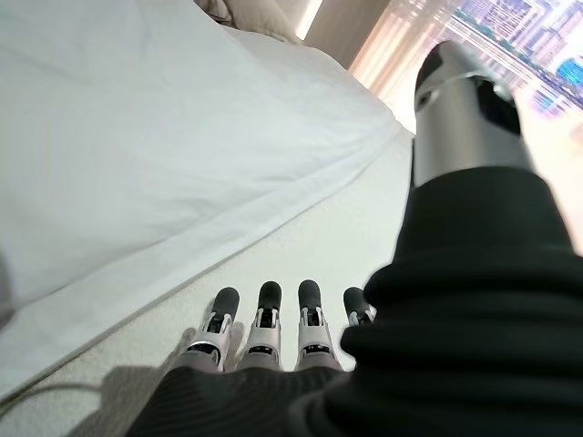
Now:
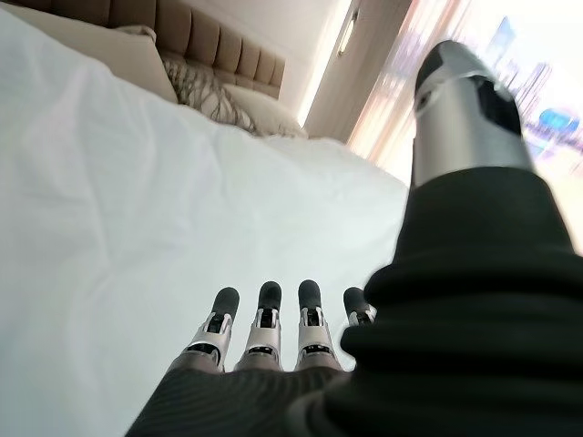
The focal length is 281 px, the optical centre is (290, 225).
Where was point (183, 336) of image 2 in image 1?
[39, 188]
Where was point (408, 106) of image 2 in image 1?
[424, 32]
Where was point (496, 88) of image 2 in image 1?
on the gripper
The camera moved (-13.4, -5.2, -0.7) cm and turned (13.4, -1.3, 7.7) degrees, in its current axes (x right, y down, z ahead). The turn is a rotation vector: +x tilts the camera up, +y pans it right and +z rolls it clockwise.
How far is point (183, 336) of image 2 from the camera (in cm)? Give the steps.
Match in image 1: (39, 188)
Lens distortion: small
Without the rotation = (39, 188) rotated by (-13.4, 1.3, -7.7) degrees = (49, 287)
Parallax in x = 49 - 183 = -134 px
Pixels from centre = 49 - 290 = -241 px
Depth = (focal length * move right - pixels from centre * move ahead) / parallax = (281 * (-13.4) - (-241) * (-0.7)) / (-134) = (-3765.4 - 168.7) / (-134) = -3934.1 / (-134) = 29.4 cm
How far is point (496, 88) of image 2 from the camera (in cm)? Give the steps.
Match in image 1: it moves with the camera, so can't triangulate
Estimated depth: about 6.6 cm
